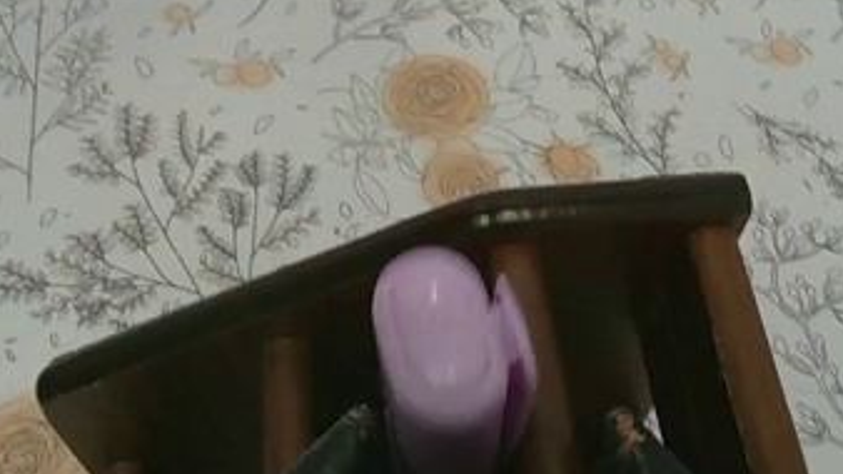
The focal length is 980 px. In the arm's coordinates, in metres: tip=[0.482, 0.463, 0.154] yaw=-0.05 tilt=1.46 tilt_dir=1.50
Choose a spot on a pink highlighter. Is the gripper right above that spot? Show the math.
Pink highlighter: at (450, 338)
Spot straight below the gripper: (488, 431)
Offset right in the image ~ -0.007 m
Offset up in the image ~ 0.003 m
Image right, in the arm's axes = (cos(yaw), sin(yaw)) = (cos(-0.05), sin(-0.05)) = (0.999, -0.050)
Image up, in the arm's axes = (-sin(yaw), cos(yaw)) = (0.050, 0.999)
Move = offset right * image right + offset up * image up = -0.007 * (0.999, -0.050) + 0.003 * (0.050, 0.999) = (-0.007, 0.003) m
Target = tip + move = (0.482, 0.463) + (-0.007, 0.003) = (0.475, 0.466) m
Length of the move = sqrt((-0.007)**2 + 0.003**2) = 0.008 m
Lined up (within 0.02 m)? 0.008 < 0.02, so yes
